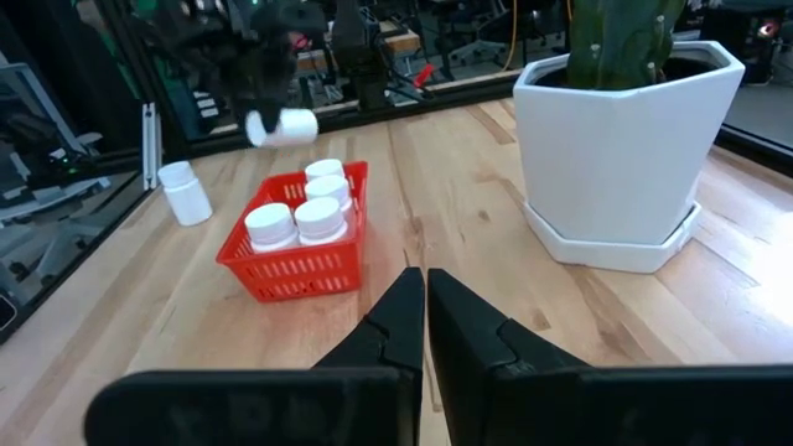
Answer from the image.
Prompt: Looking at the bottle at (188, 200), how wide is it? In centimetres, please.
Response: 4.2 centimetres

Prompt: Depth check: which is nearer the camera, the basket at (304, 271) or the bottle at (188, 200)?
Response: the basket

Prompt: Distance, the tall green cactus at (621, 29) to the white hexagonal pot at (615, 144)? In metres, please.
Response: 0.071 metres

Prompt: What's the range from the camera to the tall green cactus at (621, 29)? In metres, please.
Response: 0.244 metres

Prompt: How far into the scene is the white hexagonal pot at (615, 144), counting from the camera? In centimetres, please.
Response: 24.5 centimetres

